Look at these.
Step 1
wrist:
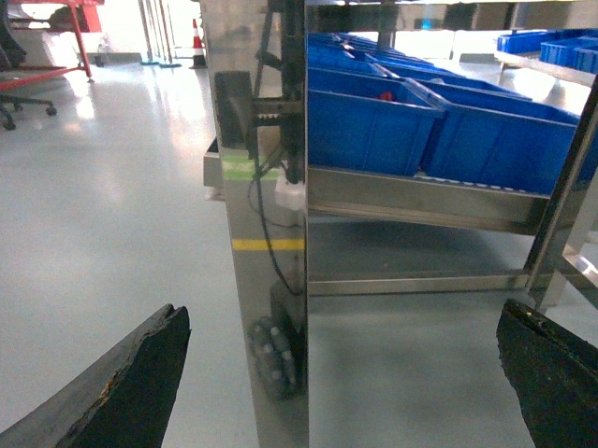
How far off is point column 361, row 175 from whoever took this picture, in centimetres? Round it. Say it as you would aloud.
Eighty-one centimetres.
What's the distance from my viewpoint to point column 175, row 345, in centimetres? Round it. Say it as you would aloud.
Nine centimetres.
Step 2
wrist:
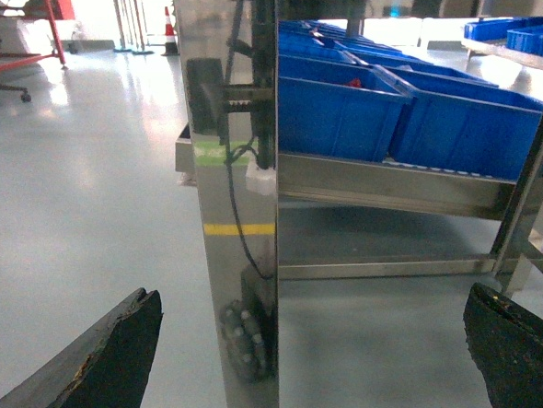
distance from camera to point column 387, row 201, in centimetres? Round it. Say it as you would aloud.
Eighty-seven centimetres.
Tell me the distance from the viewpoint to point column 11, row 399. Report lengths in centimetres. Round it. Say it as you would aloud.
Six centimetres.
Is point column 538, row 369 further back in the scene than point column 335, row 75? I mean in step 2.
No.
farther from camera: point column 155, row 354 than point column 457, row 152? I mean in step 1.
No.
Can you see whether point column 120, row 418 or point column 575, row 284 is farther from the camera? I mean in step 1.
Point column 575, row 284.
